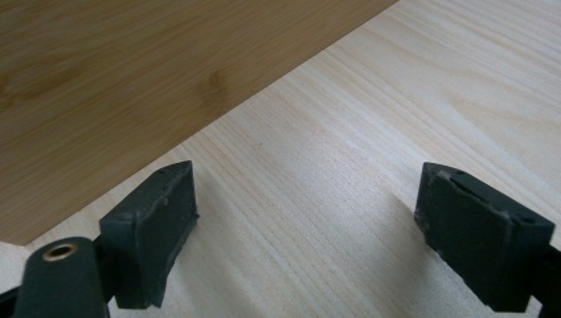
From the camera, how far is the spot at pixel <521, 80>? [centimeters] 13.6
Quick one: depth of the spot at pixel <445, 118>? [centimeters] 12.5
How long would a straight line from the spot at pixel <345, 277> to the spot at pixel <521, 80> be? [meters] 0.128
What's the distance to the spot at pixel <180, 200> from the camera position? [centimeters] 7.9
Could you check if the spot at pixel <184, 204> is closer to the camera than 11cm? yes
